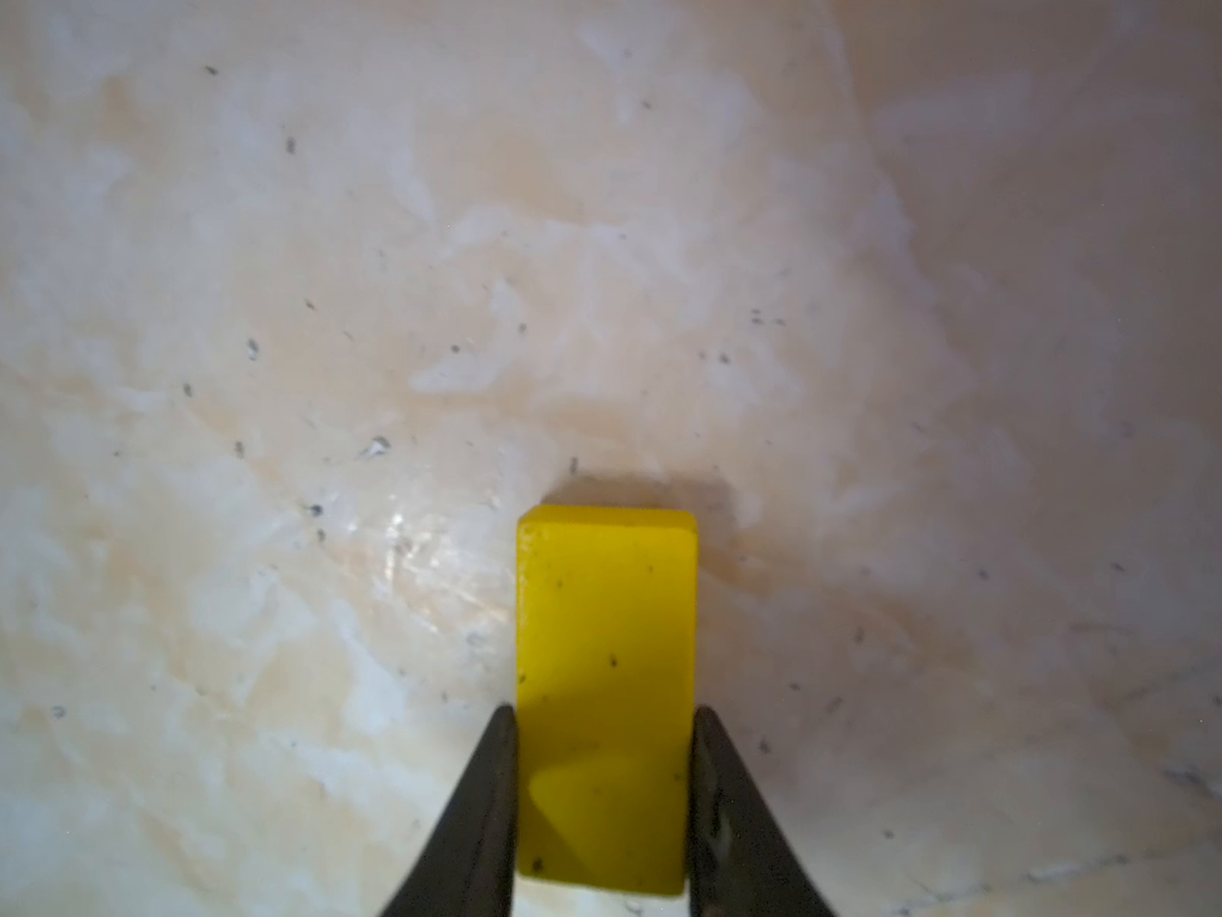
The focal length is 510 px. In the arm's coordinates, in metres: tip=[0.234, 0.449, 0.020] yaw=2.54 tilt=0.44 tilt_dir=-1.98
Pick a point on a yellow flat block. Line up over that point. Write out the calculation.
Yellow flat block: pixel (606, 682)
Where the gripper would land: (580, 747)
Gap right in the image: about 0.005 m
Gap up in the image: about 0.014 m
Image right, in the arm's axes = (cos(yaw), sin(yaw)) = (cos(2.54), sin(2.54)) = (-0.824, 0.566)
Image up, in the arm's axes = (-sin(yaw), cos(yaw)) = (-0.566, -0.824)
Move = gap right * image right + gap up * image up = 0.005 * (-0.824, 0.566) + 0.014 * (-0.566, -0.824) = (-0.012, -0.009) m
Goal = tip + move = (0.234, 0.449) + (-0.012, -0.009) = (0.222, 0.440) m
Length of the move = sqrt((-0.012)^2 + (-0.009)^2) = 0.015 m
Lined up already (within 0.02 m)? 0.015 < 0.02, so yes
